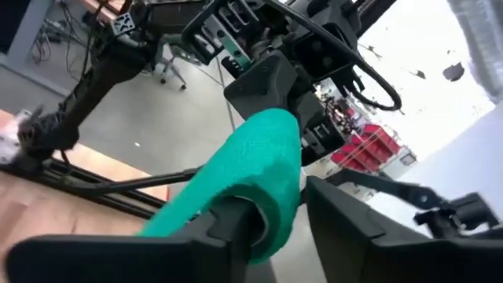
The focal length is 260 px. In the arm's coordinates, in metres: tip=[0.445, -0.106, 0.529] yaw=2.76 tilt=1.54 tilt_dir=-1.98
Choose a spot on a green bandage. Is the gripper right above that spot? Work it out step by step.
Green bandage: at (251, 169)
Where the gripper would land: below the image
Error right in the image: about -0.019 m
Error up in the image: about -0.013 m, after correcting for the viewing angle (in raw pixels, the point is above the landing spot)
Image right, in the arm's axes = (cos(yaw), sin(yaw)) = (cos(2.76), sin(2.76)) = (-0.928, 0.372)
Image up, in the arm's axes = (-sin(yaw), cos(yaw)) = (-0.372, -0.928)
Move = error right * image right + error up * image up = -0.019 * (-0.928, 0.372) + (-0.013) * (-0.372, -0.928) = (0.022, 0.005) m
Goal = tip + move = (0.445, -0.106) + (0.022, 0.005) = (0.467, -0.101) m
Distance to move = sqrt(0.022^2 + 0.005^2) = 0.023 m
Lined up (within 0.02 m)? 0.023 >= 0.02, so no
